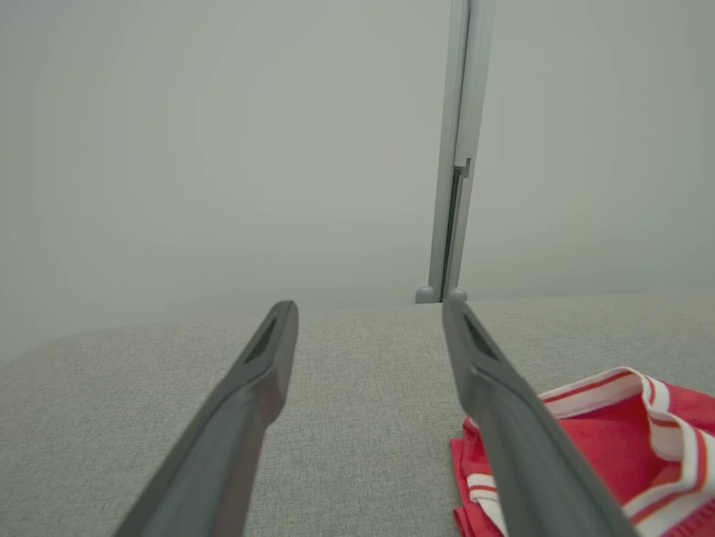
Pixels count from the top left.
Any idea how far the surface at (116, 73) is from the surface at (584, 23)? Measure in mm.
about 755 millimeters

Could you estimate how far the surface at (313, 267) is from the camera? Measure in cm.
about 74.9 centimeters

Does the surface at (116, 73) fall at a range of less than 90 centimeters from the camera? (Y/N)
Y

